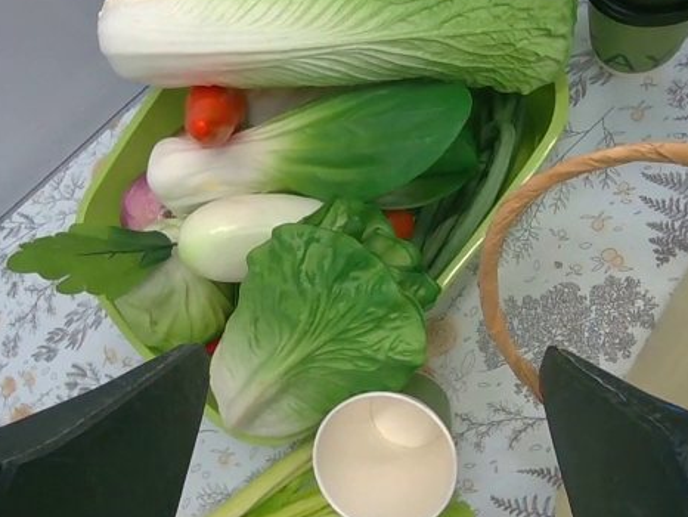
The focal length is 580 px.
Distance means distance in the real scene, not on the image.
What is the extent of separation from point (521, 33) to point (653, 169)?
0.17 meters

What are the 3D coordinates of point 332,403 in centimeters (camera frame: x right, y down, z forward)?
(-0.6, 8.9, 34.9)

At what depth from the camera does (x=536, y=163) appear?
0.37m

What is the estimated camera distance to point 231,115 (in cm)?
38.0

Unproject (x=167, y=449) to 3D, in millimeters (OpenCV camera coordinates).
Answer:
(-38, 41, 124)

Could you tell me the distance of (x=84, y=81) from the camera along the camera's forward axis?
553mm

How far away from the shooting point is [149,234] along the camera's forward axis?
1.306 feet

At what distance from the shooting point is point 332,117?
0.38 metres

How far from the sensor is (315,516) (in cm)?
44.5

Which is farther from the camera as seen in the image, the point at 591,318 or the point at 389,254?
the point at 591,318

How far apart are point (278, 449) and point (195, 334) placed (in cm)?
12.8

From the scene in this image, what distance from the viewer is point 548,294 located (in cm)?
43.0

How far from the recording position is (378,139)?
0.36 m

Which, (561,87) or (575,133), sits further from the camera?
(575,133)

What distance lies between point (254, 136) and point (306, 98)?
0.05 m

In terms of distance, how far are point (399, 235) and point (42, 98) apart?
35.8cm

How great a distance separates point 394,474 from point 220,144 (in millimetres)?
247

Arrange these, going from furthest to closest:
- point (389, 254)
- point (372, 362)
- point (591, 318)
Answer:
point (591, 318) → point (389, 254) → point (372, 362)

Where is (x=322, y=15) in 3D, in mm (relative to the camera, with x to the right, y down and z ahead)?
(-12, -141, 345)

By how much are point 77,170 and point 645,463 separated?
61.4 cm

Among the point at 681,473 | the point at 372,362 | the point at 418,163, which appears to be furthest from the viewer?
the point at 418,163

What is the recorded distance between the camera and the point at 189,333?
0.43m

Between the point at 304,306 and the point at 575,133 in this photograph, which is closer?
the point at 304,306
